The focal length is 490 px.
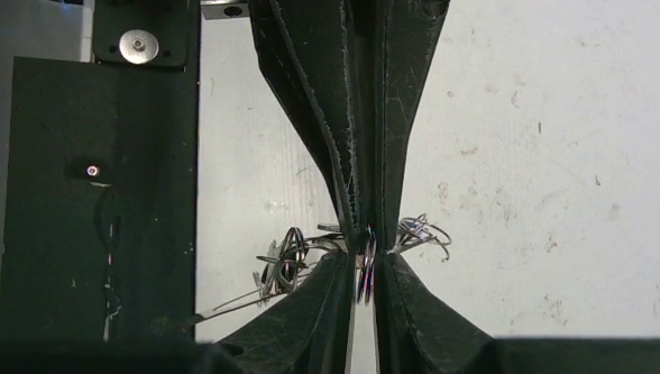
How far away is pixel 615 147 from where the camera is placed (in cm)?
52.9

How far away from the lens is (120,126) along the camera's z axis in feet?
1.318

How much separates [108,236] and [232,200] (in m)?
0.098

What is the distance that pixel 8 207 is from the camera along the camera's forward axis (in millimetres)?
377

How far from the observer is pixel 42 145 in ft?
1.269

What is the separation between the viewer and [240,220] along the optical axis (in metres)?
0.417

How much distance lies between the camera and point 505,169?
1.601 ft

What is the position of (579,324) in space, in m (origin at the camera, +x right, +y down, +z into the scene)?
(0.261, 0.143, 0.484)

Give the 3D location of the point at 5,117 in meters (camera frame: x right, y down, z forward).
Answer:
(-0.243, -0.052, 0.386)

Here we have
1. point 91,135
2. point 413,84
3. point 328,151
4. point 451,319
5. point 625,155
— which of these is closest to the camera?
point 451,319

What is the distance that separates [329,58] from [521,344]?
9.5 cm

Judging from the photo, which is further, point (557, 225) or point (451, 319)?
point (557, 225)

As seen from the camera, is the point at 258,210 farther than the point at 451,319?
Yes

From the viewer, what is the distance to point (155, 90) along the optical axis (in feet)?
1.356

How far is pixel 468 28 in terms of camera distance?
501mm

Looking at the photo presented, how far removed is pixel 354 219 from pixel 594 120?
49.2 centimetres

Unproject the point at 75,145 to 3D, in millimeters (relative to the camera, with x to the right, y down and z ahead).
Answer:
(-195, -32, 392)

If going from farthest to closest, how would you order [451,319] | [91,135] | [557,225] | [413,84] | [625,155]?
[625,155] → [557,225] → [91,135] → [413,84] → [451,319]

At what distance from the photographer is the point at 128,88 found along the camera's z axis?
1.339ft

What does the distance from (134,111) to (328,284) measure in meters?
0.344

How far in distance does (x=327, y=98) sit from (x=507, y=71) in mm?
439

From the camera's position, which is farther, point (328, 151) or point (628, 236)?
point (628, 236)

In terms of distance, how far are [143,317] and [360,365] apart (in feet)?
0.602
